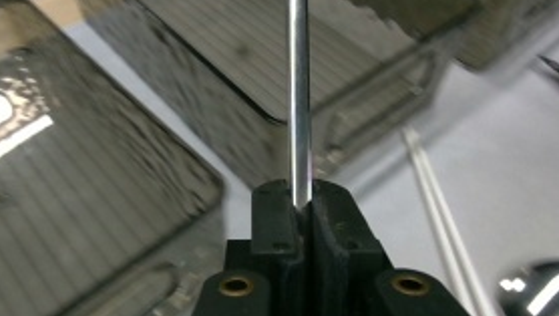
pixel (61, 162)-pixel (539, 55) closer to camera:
pixel (61, 162)
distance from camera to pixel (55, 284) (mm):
220
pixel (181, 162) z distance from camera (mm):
193
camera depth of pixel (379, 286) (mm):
69
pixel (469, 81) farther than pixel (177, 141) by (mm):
145
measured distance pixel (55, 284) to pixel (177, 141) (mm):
110
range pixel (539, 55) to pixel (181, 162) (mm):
300
